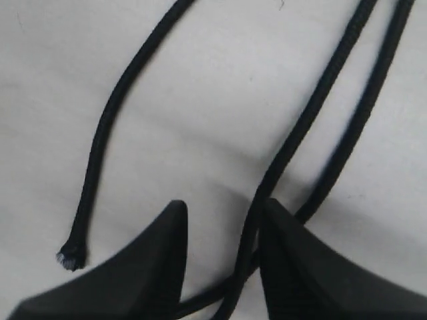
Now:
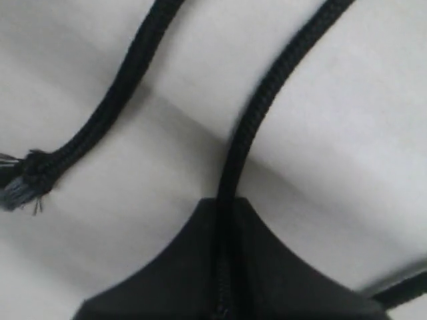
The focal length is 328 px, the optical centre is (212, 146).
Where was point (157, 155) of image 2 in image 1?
[80, 171]
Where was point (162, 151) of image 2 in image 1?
[83, 168]
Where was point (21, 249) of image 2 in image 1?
[11, 248]
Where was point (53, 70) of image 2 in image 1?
[14, 129]
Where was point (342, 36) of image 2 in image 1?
[171, 76]
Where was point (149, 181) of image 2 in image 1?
[79, 189]
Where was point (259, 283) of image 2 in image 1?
on the gripper
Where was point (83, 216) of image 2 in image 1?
[44, 220]
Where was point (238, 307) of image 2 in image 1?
on the gripper
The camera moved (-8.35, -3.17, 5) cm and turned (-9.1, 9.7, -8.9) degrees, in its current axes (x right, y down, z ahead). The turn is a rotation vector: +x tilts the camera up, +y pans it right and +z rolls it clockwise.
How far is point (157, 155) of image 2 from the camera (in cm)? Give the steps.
In image 1: (80, 171)
Lens distortion: small
With the camera's turn undone = (80, 171) rotated by (9.1, -9.7, 8.9) degrees = (11, 91)
Shift in x = 11 - 157 = -146 px
Pixels from centre = 11 - 212 = -201 px
Depth = (focal length * move right - pixels from centre * move ahead) / shift = (328 * (-8.35) - (-201) * 5) / (-146) = (-2738.8 - (-1005)) / (-146) = -1733.8 / (-146) = 11.9 cm
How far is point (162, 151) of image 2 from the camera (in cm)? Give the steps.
In image 1: (83, 168)
Lens distortion: small
With the camera's turn undone = (83, 168) rotated by (9.1, -9.7, 8.9) degrees = (15, 89)
Shift in x = 15 - 162 = -147 px
Pixels from centre = 15 - 212 = -197 px
Depth = (focal length * move right - pixels from centre * move ahead) / shift = (328 * (-8.35) - (-197) * 5) / (-147) = (-2738.8 - (-985)) / (-147) = -1753.8 / (-147) = 11.9 cm
